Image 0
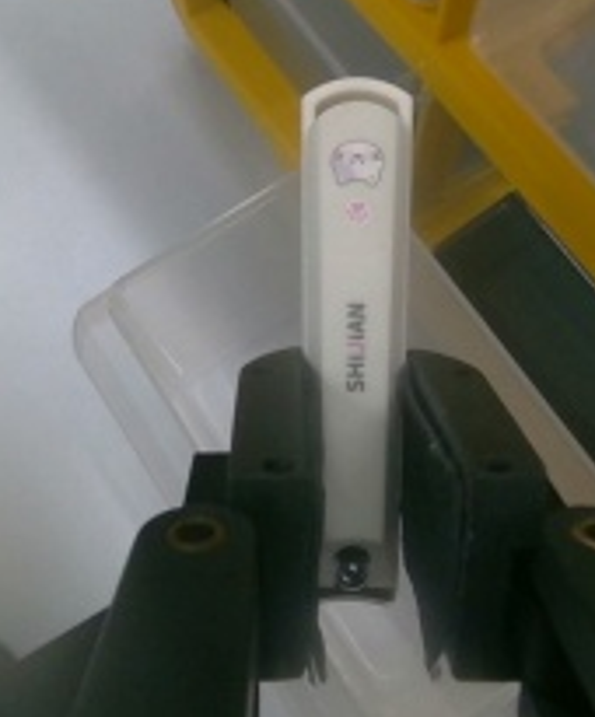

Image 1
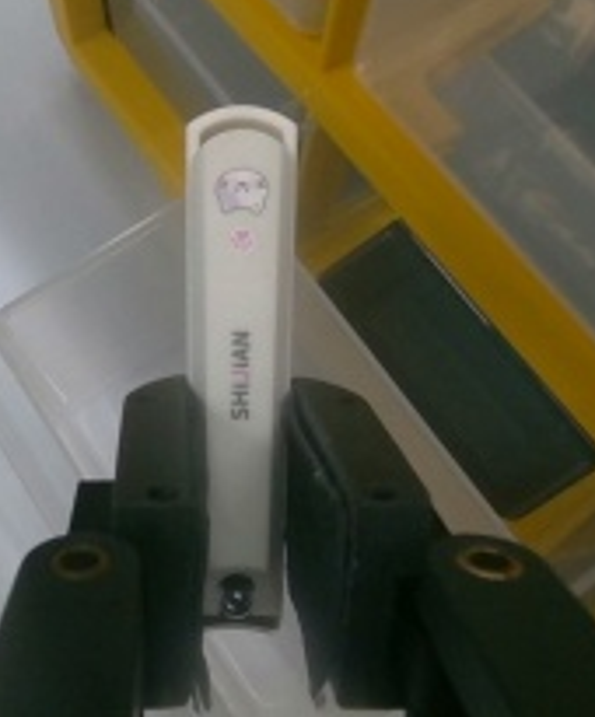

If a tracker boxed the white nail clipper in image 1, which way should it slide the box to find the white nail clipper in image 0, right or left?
right
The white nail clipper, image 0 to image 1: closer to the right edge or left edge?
left edge
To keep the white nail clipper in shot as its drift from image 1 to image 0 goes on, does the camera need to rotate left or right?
right
